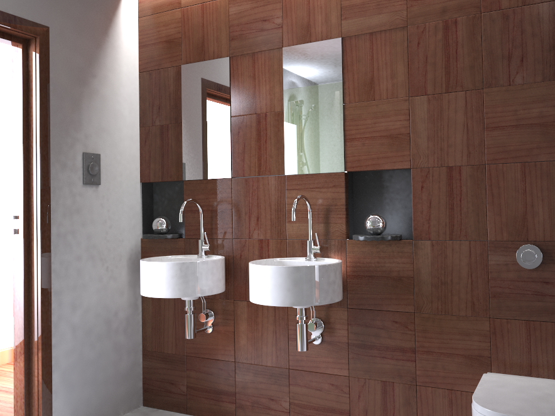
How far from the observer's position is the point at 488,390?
1.99m

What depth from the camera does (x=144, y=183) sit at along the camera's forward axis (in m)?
3.24

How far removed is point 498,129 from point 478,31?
425 millimetres

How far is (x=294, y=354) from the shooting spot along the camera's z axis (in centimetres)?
274

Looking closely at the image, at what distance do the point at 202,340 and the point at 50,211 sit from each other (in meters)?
1.02

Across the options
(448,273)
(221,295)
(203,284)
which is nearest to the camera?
(448,273)

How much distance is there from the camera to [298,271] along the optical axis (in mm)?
2289

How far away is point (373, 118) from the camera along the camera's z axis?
2532mm

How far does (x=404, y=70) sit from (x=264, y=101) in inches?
28.5

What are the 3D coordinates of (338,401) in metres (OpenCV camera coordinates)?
(0.29, 0.91, 2.62)

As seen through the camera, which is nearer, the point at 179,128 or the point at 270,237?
the point at 270,237

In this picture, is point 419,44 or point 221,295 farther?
point 221,295

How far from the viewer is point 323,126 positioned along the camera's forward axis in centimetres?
265

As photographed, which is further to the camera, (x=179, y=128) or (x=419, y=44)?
(x=179, y=128)

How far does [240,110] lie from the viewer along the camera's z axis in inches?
113

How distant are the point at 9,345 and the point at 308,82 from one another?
312 centimetres

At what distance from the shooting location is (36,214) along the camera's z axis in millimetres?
2641

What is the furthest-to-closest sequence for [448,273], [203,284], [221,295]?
[221,295], [203,284], [448,273]

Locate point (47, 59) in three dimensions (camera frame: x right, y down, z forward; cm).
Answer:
(-110, -71, 267)

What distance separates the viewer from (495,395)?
194 centimetres

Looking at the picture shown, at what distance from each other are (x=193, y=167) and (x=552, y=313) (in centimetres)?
187

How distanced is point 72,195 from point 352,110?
1.44 m

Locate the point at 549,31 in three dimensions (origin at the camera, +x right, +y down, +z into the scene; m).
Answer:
(1.08, -0.70, 2.17)
